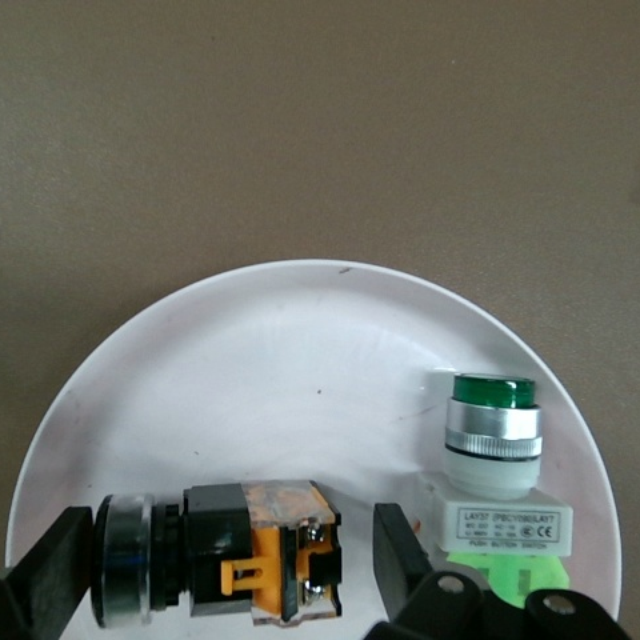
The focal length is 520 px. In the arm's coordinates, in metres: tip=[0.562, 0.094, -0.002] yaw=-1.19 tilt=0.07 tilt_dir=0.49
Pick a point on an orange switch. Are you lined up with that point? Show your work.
Orange switch: at (238, 554)
Going straight down, the gripper lands at: (235, 521)
Error right in the picture ~ 0.003 m
Error up in the picture ~ 0.001 m
Picture right, in the arm's axes = (cos(yaw), sin(yaw)) = (cos(-1.19), sin(-1.19)) = (0.372, -0.928)
Picture up, in the arm's axes = (-sin(yaw), cos(yaw)) = (0.928, 0.372)
Move = error right * picture right + error up * picture up = 0.003 * (0.372, -0.928) + 0.001 * (0.928, 0.372) = (0.002, -0.002) m
Goal = tip + move = (0.562, 0.094) + (0.002, -0.002) = (0.564, 0.092) m
Distance to move = sqrt(0.002**2 + (-0.002)**2) = 0.003 m
Lined up (within 0.02 m)? 0.003 < 0.02, so yes
